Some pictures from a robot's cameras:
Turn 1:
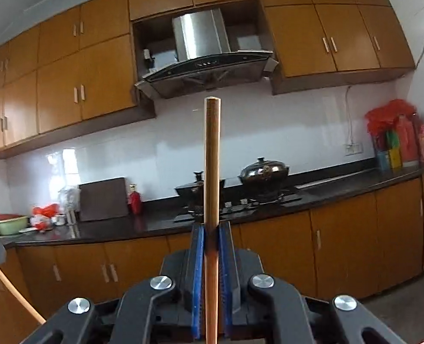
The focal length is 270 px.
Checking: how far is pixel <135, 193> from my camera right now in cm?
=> 183cm
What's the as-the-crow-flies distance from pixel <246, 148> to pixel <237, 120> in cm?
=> 21cm
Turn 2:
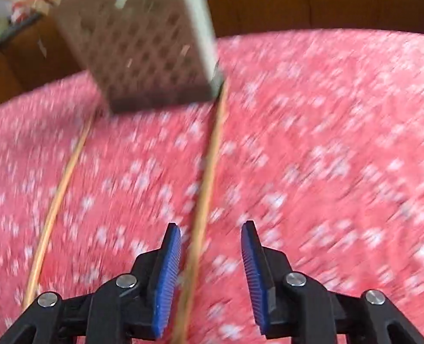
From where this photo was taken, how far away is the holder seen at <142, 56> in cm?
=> 21cm
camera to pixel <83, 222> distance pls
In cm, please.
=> 19cm
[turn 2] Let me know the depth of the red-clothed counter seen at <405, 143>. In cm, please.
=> 16cm
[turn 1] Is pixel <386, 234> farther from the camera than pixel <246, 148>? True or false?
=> false
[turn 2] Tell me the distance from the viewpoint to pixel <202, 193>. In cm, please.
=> 18cm
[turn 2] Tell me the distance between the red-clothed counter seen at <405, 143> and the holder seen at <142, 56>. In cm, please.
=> 23cm
